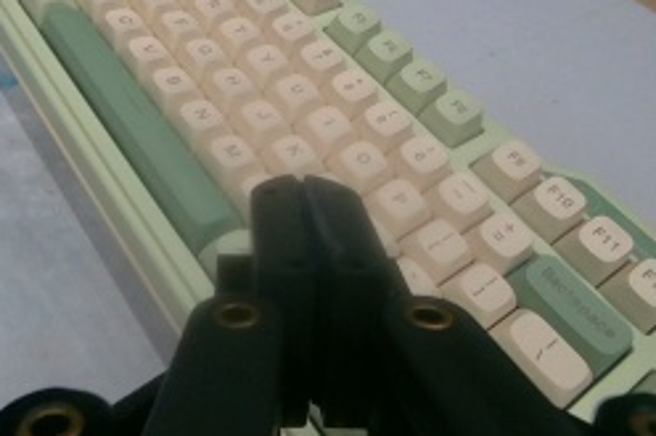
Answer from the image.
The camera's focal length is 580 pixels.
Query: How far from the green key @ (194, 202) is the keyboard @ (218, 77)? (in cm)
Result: Roughly 5.7 centimeters
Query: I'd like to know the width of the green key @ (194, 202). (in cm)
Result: Roughly 1.8 centimeters
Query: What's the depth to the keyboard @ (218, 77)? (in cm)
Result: Roughly 20.9 centimeters
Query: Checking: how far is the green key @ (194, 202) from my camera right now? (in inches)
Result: Roughly 6.9 inches
